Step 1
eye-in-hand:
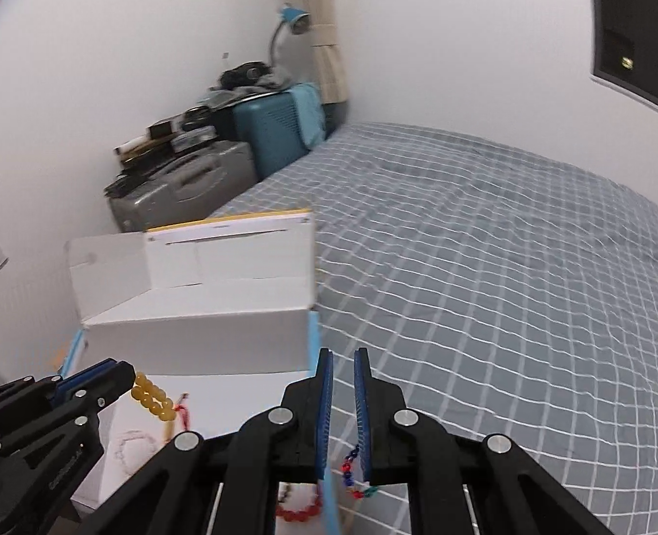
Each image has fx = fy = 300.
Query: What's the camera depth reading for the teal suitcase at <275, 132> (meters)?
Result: Approximately 0.95 meters
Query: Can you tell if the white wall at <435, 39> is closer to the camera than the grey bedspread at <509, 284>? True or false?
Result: False
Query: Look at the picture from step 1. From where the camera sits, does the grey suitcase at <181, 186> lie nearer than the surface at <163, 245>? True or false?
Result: False
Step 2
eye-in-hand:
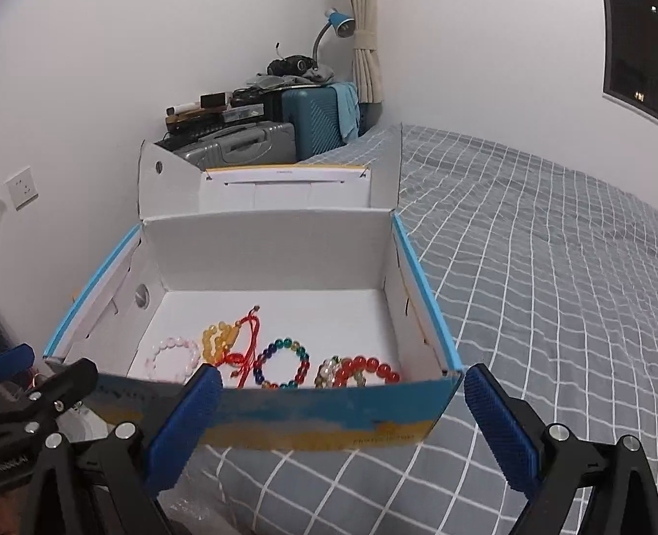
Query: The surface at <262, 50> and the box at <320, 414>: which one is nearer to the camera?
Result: The box at <320, 414>
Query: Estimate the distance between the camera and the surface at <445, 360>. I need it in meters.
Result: Approximately 0.18 meters
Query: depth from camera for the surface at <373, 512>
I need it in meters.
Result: Approximately 0.18 meters
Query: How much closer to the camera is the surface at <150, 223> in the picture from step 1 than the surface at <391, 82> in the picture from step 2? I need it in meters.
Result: 0.49 meters
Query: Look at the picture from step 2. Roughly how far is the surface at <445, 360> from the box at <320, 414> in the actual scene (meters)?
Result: Approximately 0.09 meters
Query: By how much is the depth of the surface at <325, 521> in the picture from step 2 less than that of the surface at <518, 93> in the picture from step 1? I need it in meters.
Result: 0.59 meters
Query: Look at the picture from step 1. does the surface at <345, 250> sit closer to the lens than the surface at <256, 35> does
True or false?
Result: True
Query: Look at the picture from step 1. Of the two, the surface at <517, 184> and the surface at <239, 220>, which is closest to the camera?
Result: The surface at <239, 220>
